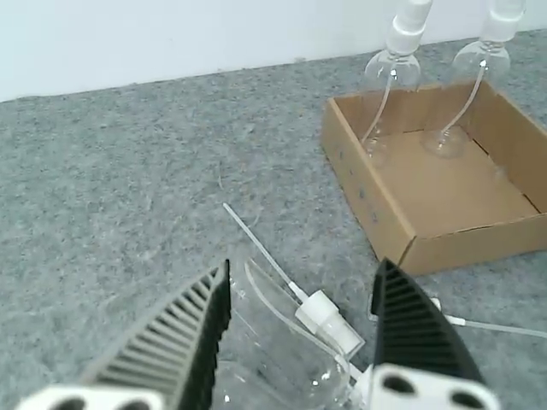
In terms of distance to the camera, between the spot at pixel 107,308 and the spot at pixel 194,226 the larger belongs to the spot at pixel 194,226.
The spot at pixel 345,79 lies at roughly 462 millimetres from the camera.
Seen from the camera, the spot at pixel 253,157 lies at a depth of 378 millimetres.
Between the spot at pixel 167,73 and the spot at pixel 456,146, the one that lies farther from the camera is the spot at pixel 167,73.
Measured in 3D, the distance from the spot at pixel 345,79 to the spot at pixel 167,73 is 215 millimetres.
